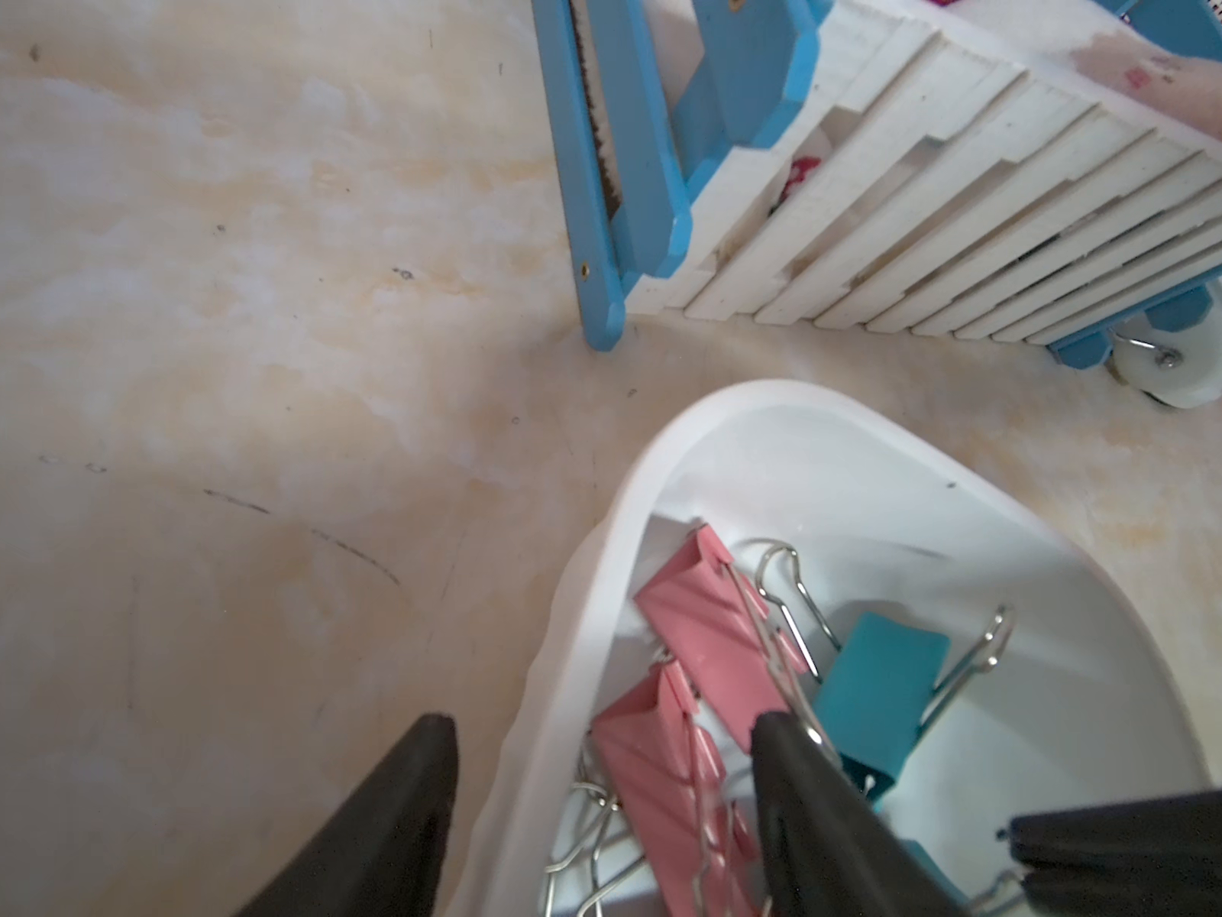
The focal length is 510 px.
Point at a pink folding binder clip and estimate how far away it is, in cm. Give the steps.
Pixel: (655, 750)
Opposite edges: (629, 823), (721, 783)
Size in the image = √((721 − 629)² + (823 − 783)²) = 100 px
True size ≈ 2.4 cm
Distance = focal length × true size ÷ size in the image = 510 × 2.4 ÷ 100 = 12.2 cm
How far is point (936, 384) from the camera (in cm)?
23.8
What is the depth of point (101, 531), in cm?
10.7
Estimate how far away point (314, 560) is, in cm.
12.1
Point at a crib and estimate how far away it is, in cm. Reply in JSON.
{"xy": [1007, 205], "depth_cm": 16.1}
